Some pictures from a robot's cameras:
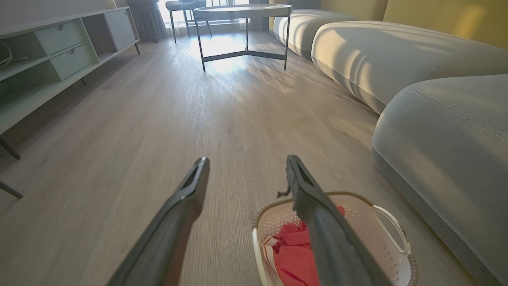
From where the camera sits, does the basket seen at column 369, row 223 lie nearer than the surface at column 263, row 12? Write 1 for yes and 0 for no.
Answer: 1
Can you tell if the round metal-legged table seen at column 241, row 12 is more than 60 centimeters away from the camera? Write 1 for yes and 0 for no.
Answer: 1
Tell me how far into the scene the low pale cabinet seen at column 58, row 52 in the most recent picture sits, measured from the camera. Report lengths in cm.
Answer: 116.8
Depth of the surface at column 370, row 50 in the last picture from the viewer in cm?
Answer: 102.1
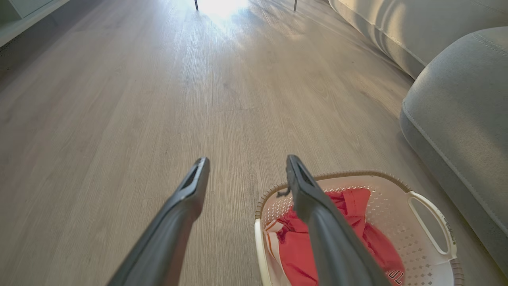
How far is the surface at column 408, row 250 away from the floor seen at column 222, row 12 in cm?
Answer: 159.7
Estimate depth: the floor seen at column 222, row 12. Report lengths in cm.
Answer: 138.2
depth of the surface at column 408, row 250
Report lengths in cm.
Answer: 34.5
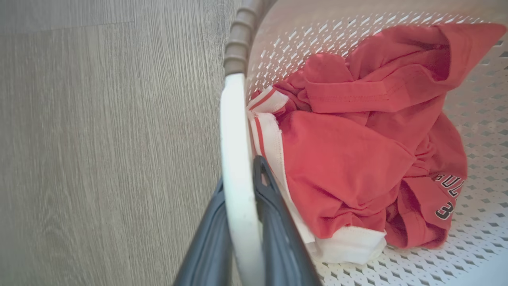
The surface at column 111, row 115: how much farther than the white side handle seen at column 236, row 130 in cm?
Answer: 14.5
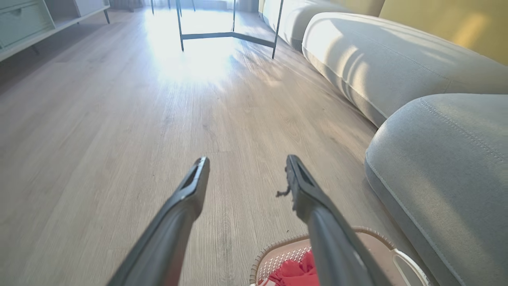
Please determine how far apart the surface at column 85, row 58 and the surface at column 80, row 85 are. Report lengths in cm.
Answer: 42.3
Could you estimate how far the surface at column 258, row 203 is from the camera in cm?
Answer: 58.7
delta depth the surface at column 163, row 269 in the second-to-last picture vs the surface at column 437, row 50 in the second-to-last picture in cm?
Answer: 4.9
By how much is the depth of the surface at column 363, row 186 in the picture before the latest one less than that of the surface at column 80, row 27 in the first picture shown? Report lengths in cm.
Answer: 117.7
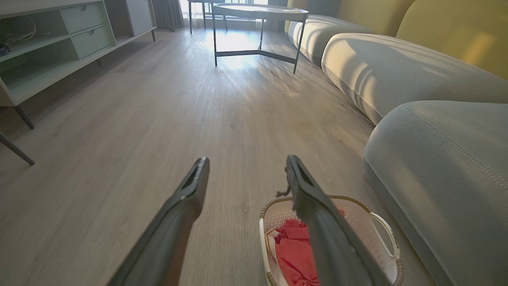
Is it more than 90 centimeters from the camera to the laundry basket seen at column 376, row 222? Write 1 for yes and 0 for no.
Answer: 0
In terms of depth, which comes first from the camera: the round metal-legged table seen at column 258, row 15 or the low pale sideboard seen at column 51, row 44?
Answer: low pale sideboard
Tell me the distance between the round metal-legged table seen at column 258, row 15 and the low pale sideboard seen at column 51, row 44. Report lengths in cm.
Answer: 136.2
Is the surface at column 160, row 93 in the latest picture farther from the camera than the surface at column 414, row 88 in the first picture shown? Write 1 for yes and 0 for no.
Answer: 1
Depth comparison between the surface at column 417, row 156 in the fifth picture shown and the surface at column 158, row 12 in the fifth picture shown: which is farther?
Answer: surface at column 158, row 12 in the fifth picture shown
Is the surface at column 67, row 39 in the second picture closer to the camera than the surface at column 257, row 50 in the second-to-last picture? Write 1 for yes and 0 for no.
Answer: 1
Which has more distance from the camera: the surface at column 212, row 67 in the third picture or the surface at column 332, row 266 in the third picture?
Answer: surface at column 212, row 67 in the third picture
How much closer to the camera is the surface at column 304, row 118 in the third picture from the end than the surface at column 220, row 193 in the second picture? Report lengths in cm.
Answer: 32.9
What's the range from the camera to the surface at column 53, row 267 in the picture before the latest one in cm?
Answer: 42.0
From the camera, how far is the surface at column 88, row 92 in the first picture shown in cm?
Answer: 149.6
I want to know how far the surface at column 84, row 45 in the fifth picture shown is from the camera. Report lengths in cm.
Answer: 127.3
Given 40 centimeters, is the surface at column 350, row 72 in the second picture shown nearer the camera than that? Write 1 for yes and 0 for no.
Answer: 0
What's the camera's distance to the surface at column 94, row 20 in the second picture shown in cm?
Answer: 134.0
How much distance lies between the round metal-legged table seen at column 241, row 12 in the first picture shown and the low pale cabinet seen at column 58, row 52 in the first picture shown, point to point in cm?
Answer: 125.3
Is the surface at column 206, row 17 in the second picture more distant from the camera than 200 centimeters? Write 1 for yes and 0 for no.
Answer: 0
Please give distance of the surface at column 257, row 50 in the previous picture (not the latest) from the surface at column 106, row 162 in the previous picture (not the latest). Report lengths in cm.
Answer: 145.8
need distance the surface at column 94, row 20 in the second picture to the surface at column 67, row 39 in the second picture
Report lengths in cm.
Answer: 29.3
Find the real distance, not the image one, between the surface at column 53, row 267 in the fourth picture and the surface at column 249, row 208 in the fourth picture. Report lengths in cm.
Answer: 49.1
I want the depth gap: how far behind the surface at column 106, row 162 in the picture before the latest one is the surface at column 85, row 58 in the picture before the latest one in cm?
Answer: 63.2
